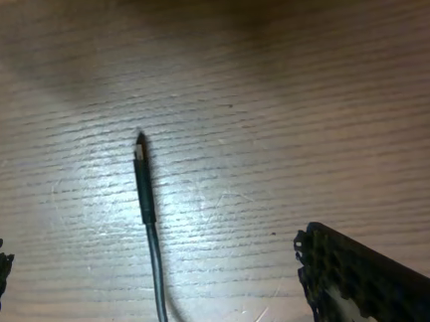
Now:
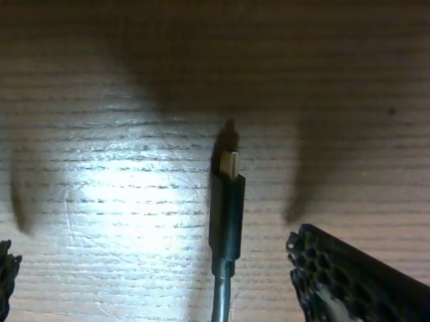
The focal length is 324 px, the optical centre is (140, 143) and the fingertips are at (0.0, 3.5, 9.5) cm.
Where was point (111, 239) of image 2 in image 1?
[103, 221]
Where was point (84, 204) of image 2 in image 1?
[75, 192]
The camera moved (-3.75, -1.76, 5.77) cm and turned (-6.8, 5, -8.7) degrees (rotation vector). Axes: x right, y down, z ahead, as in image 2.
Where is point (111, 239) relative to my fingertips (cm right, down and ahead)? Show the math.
Same point in image 1: (103, 221)
Lens distortion: small
Without the rotation = (103, 221) rotated by (6.8, -5, 8.7) degrees = (67, 174)
Shift in y = 174 - 239 = -65 px
Pixels from centre = 174 - 143 = 31 px
Depth = (focal length × move down - pixels from centre × move ahead) / shift = (324 × (-1.76) - 31 × 5.77) / (-65) = (-570.24 - 178.87) / (-65) = -749.11 / (-65) = 11.5 cm
Right of the camera = (x - centre x) × depth / focal length = (111 - 140) × 11.5 / 324 = -1.0 cm
Down from the camera = (y - centre y) × depth / focal length = (239 - 143) × 11.5 / 324 = 3.4 cm
From the fingertips = (right, down, depth) - fingertips = (-1.0, 3.4, 11.5) - (0.0, 3.5, 9.5) = (-1.0, -0.1, 2.0) cm
Between the fingers? no
